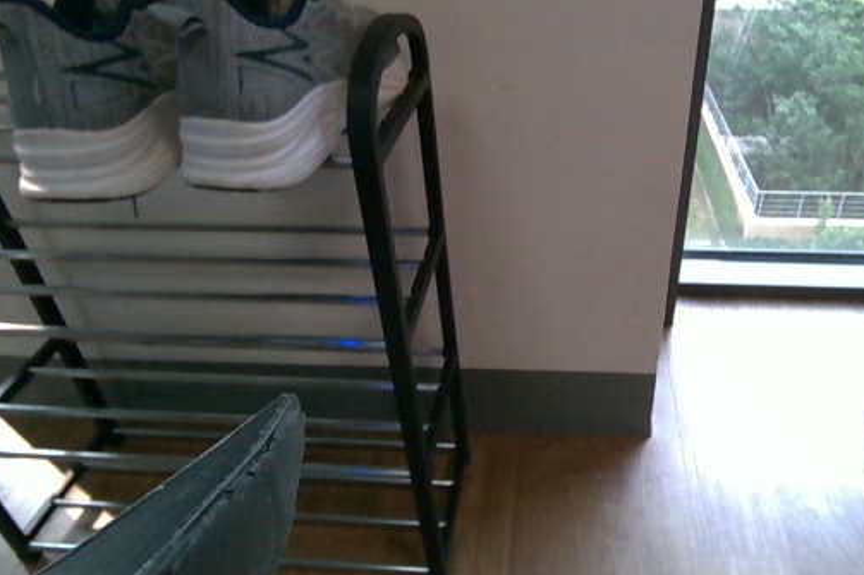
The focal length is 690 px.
Tell me if the shoe rack near <397, 296> is further right than the fingers. (yes/no) Answer: no
Along the approach axis, how far is the shoe rack near <397, 296> ahead of the jaws? Use a full sentence. Answer: The fingertips would come level with the shoe rack near <397, 296> after a forward move of 310 millimetres.
